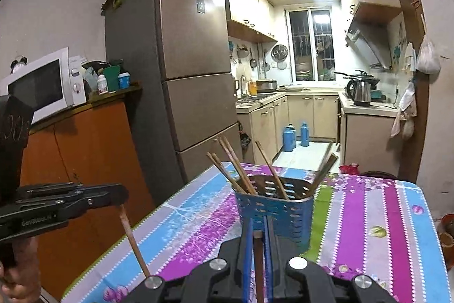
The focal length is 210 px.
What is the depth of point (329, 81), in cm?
316.6
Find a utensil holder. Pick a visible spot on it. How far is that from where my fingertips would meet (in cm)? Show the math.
Where the fingertips would meet: at (260, 231), depth ~ 12.9 cm
Utensil holder: at (291, 216), depth ~ 34.6 cm
Ahead = object depth - fingertip depth = 34.6 - 12.9 = 21.7 cm
Right of the fingertips ~ 5.6 cm
Down from the fingertips ~ 3.6 cm
Straight-line distance = sqrt(ahead**2 + right**2 + down**2) = sqrt(21.7**2 + 5.6**2 + 3.6**2) = 22.7 cm
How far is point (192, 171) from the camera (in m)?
1.05
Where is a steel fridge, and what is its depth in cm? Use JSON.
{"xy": [167, 30], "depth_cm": 72.0}
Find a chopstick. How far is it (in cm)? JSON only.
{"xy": [278, 182], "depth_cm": 40.4}
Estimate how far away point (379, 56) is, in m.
1.62
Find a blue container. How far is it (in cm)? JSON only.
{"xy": [305, 133], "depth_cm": 304.8}
